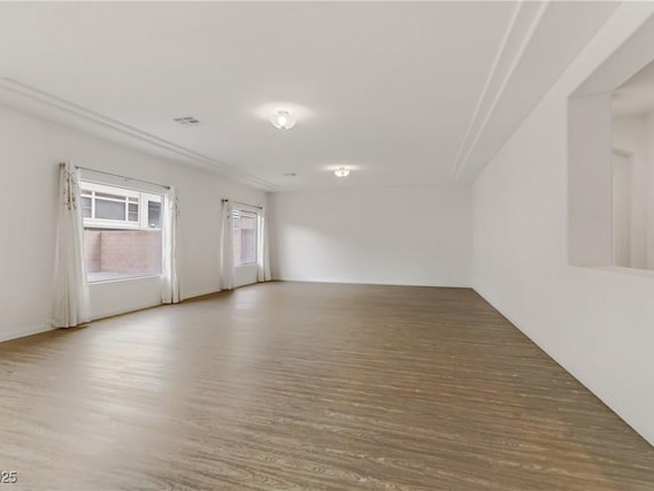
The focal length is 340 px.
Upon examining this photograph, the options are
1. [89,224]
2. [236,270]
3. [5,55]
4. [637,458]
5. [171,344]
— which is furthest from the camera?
[236,270]

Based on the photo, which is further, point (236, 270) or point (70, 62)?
point (236, 270)

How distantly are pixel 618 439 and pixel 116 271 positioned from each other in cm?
639

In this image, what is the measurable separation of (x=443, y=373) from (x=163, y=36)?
343 centimetres

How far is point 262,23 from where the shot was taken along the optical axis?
2.36 meters

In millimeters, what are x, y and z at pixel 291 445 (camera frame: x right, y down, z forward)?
(-193, 1073, 1801)

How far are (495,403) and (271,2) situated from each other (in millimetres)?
2999

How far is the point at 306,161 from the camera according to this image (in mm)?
6512

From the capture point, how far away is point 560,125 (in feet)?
9.97

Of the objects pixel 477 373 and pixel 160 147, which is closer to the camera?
pixel 477 373

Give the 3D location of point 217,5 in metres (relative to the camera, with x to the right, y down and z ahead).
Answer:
(-0.69, -1.51, 2.10)

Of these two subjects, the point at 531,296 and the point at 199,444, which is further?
the point at 531,296

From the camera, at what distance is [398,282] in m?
9.28

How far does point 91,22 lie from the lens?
2273 millimetres

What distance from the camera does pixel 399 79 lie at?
10.6 ft

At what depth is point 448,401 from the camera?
91.6 inches

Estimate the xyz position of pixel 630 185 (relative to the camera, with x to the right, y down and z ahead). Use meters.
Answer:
(4.01, -0.79, 4.55)

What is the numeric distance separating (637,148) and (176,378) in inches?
233

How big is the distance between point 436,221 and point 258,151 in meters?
5.29

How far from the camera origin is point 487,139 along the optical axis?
4.93 m

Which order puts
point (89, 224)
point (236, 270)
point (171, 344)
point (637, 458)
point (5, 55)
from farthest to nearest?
point (236, 270) > point (89, 224) > point (171, 344) > point (5, 55) > point (637, 458)

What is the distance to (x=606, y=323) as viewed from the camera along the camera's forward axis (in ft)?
7.62

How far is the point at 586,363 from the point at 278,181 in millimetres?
7154
